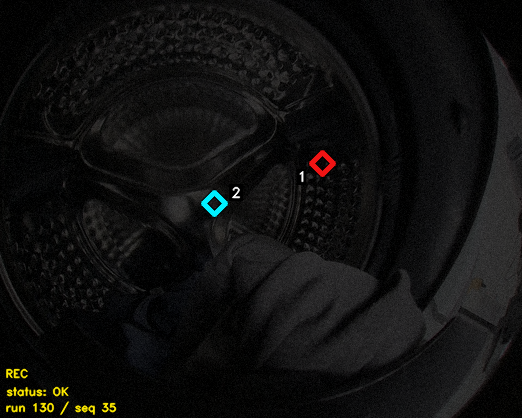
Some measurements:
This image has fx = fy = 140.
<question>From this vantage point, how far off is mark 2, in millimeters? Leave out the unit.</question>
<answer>239</answer>
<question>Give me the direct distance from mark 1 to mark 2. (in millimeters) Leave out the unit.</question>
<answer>227</answer>
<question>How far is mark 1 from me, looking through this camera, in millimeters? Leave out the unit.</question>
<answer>270</answer>
